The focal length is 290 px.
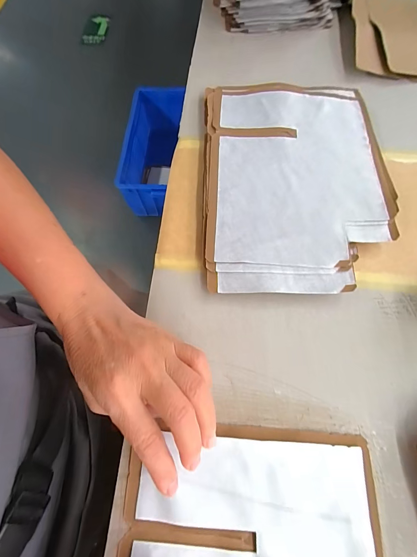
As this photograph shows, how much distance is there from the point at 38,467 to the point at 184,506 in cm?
12.2

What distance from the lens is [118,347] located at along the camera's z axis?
0.681 ft

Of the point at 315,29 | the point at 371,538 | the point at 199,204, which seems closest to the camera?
the point at 371,538

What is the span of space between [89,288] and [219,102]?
28.6cm

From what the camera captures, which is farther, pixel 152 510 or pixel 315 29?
pixel 315 29

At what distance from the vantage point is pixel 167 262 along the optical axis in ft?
0.989

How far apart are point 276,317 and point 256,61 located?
16.95 inches

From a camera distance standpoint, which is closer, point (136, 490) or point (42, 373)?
point (136, 490)

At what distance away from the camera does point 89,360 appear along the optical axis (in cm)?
20.5

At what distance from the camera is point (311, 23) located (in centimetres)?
43.5

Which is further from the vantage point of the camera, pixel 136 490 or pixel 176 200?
pixel 176 200

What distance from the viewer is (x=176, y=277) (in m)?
0.294

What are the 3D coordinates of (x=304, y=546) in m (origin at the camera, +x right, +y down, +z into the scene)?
(0.071, 0.197, 0.211)

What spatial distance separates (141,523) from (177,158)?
1.197 feet

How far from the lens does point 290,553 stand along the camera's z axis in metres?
0.210

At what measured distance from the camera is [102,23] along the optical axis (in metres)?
1.592

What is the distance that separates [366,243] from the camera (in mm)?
297

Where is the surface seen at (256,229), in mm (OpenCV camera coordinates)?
(50, -51, 297)

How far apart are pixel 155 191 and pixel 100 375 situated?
0.906 meters

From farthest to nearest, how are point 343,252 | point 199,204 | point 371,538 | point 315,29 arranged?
1. point 315,29
2. point 199,204
3. point 343,252
4. point 371,538

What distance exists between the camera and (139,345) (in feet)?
0.689

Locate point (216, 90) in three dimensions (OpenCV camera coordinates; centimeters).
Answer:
(1.0, -24.4, 37.5)
